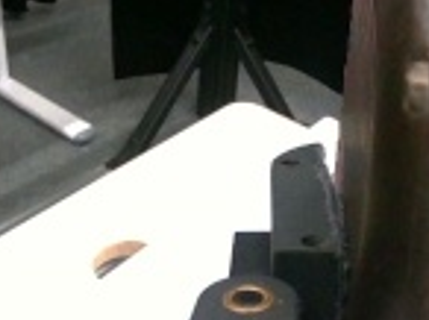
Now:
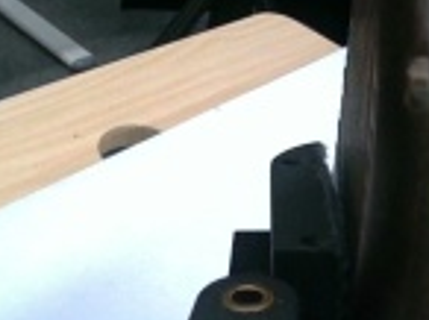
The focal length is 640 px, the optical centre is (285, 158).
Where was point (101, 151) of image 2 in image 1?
[95, 270]
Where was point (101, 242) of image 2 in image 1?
out of view
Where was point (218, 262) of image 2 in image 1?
out of view
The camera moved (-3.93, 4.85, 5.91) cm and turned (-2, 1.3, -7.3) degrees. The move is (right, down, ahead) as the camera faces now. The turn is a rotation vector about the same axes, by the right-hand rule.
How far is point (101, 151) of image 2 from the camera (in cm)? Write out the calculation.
Match in image 1: (95, 270)
Lens distortion: small
Without the rotation = (95, 270) rotated by (2, -1.3, 7.3) degrees = (69, 222)
Disparity in y = 222 - 151 = 71 px
Pixels from centre = 222 - 158 = 64 px
Depth = (focal length × move down - pixels from centre × move ahead) / disparity = (640 × 4.85 - 64 × 5.91) / 71 = (3104 - 378.24) / 71 = 2725.76 / 71 = 38.4 cm
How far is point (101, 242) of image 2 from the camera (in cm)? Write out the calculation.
Match in image 1: out of view, so can't triangulate
Depth ≈ 30.5 cm
